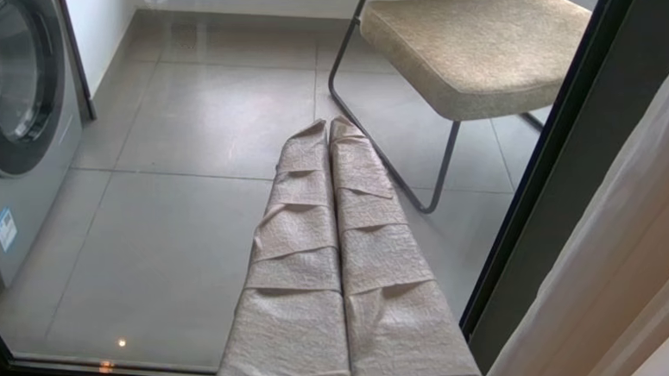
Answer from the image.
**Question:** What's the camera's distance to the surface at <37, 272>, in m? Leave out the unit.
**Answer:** 1.335

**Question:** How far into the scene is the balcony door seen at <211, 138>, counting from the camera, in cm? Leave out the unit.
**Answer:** 170.5

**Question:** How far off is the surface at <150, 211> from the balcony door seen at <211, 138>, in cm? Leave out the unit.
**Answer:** 32.7

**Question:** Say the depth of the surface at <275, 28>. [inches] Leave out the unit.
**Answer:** 83.2

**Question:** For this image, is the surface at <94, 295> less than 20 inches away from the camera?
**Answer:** No

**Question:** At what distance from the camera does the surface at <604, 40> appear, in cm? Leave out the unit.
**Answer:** 52.8

